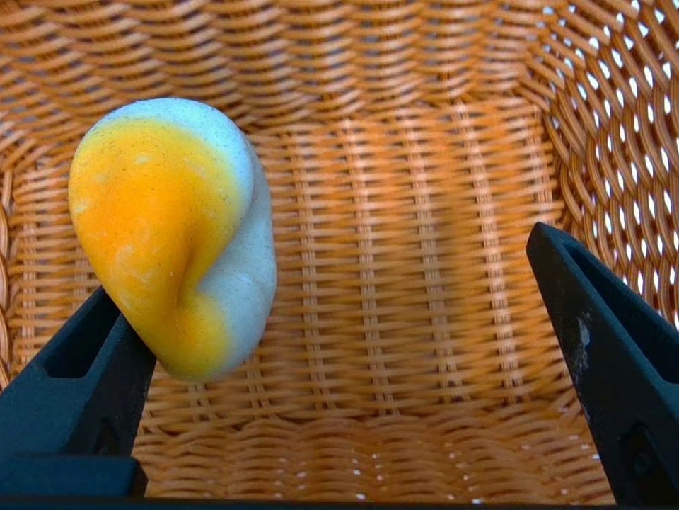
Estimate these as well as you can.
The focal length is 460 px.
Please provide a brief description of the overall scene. The photograph looks down into a brown wicker basket. A rounded, soft-looking object in yellow-orange and pale white is on the left, by one of the dark gripper fingers. The other finger is visible on the right, and the middle of the basket is empty.
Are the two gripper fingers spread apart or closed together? Spread apart
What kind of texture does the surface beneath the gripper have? A woven wicker texture
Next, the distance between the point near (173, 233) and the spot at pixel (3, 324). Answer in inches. Roughly 5.9 in.
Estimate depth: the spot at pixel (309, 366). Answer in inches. Roughly 6.8 in.
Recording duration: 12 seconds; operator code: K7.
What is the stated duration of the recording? 12 seconds
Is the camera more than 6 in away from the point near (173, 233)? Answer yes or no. No.
